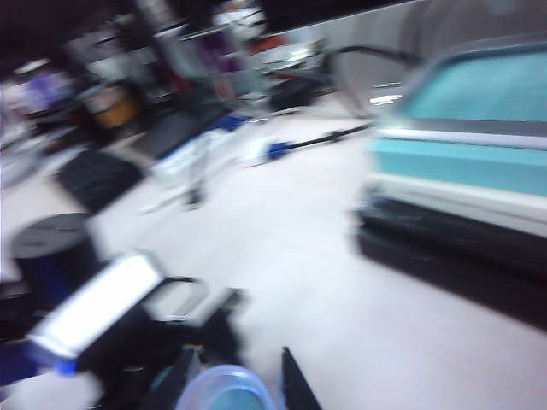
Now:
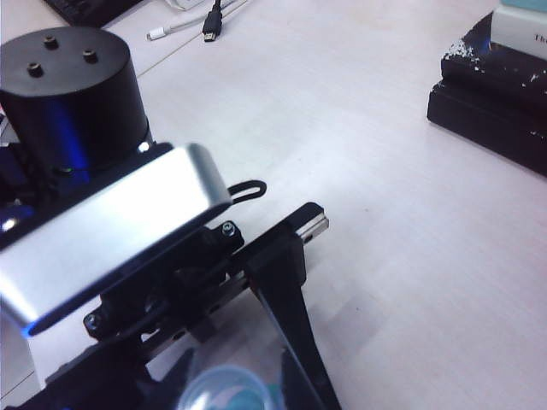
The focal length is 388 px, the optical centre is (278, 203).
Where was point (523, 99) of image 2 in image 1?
[412, 235]
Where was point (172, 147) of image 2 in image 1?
moved
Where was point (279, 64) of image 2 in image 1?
[247, 222]
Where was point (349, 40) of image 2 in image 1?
[299, 198]
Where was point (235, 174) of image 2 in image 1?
hidden
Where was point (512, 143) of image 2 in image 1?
[417, 268]
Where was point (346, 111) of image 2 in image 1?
[299, 255]
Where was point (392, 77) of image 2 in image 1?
[332, 224]
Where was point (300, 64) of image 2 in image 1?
[263, 220]
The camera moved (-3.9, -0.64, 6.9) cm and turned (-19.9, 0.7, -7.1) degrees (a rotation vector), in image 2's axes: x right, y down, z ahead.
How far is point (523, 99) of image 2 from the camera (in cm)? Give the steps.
In image 1: (412, 235)
Lens distortion: small
With the camera's turn undone = (412, 235) rotated by (19.9, -0.7, 7.1) degrees = (413, 115)
Shift in x = 413 - 523 = -110 px
Pixels from centre = 413 - 278 = 135 px
Depth = (focal length * move right - pixels from centre * move ahead) / shift = (388 * (-3.9) - 135 * 6.9) / (-110) = (-1513.2 - 931.5) / (-110) = -2444.7 / (-110) = 22.2 cm
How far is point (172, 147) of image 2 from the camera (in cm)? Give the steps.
In image 1: it moved, so can't triangulate
Estimated depth ≈ 12.1 cm
